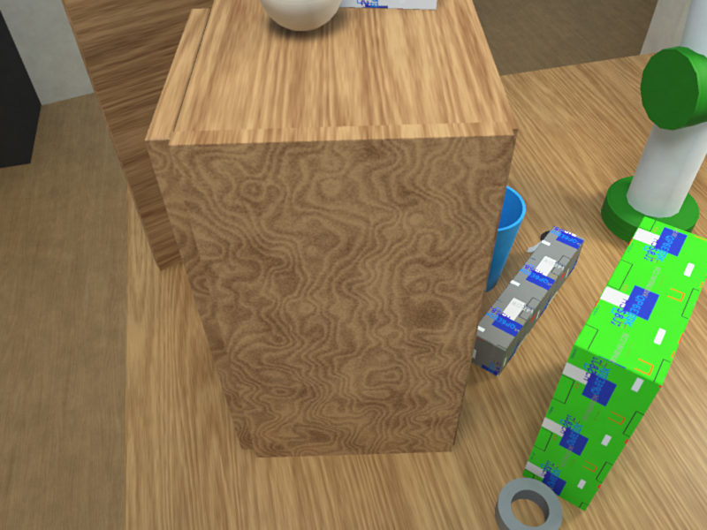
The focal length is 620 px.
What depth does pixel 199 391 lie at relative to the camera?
25.14 inches

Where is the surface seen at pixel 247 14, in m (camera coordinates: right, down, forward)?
(-0.074, -0.176, 0.438)

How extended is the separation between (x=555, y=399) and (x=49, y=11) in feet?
8.765

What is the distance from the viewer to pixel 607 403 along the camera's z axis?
0.442 meters

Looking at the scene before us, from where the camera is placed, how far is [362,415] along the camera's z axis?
21.11 inches

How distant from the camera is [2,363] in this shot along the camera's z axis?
5.799 feet

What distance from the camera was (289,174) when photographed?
346 mm

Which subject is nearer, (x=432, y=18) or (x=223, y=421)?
(x=432, y=18)

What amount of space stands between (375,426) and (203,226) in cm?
26.5

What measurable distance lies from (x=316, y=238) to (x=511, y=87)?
76.1 centimetres

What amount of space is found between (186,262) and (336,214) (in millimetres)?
109

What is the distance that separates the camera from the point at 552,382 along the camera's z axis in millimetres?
638

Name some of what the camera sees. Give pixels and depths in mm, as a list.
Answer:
- box (619, 360): 414 mm

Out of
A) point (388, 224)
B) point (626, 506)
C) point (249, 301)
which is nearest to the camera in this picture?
point (388, 224)

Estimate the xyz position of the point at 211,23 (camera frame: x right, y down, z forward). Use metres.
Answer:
(-0.098, -0.167, 0.430)

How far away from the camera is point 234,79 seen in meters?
0.377

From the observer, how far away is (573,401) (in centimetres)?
46.3

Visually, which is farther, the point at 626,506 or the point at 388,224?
the point at 626,506
